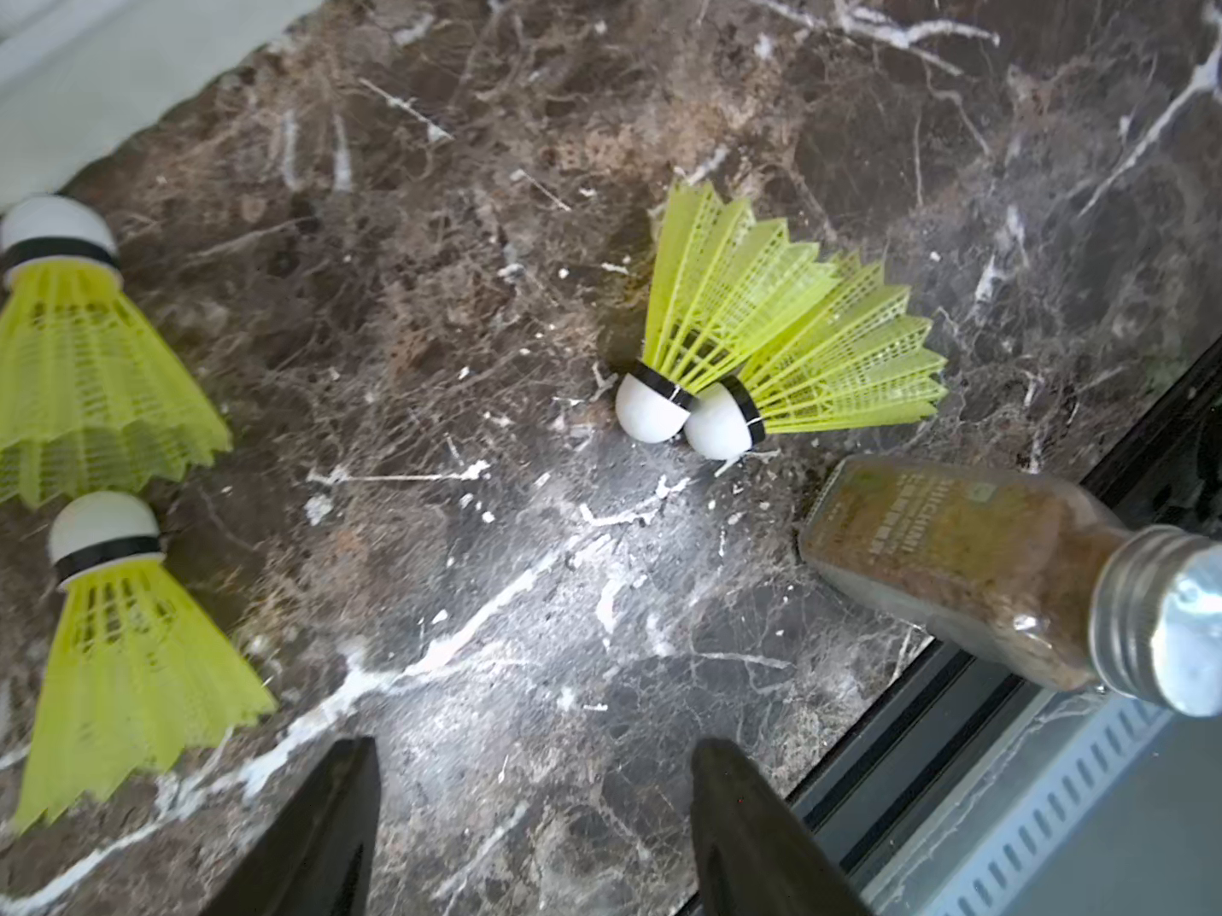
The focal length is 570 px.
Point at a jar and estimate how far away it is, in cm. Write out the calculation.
Location: (992, 556)
Opposite edges: (1006, 666), (1075, 485)
Apparent size = √((1075 − 1006)² + (666 − 485)²) = 194 px
Real size ≈ 5.4 cm
Distance from the camera = focal length × real size / apparent size = 570 × 5.4 / 194 = 15.9 cm
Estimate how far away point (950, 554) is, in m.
0.18
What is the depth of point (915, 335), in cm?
18.6
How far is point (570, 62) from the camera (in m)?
0.21
